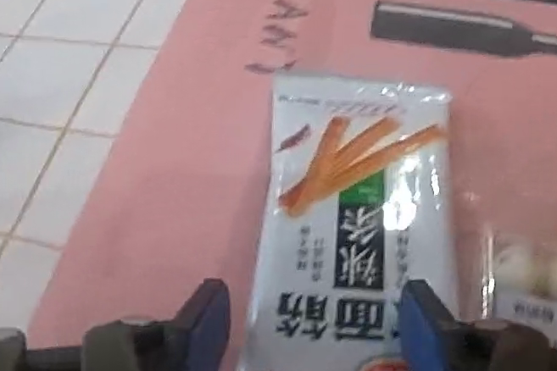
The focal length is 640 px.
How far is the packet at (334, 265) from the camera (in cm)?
17.8
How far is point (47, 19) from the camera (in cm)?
25.7
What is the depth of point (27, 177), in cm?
20.0
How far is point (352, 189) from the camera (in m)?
0.188
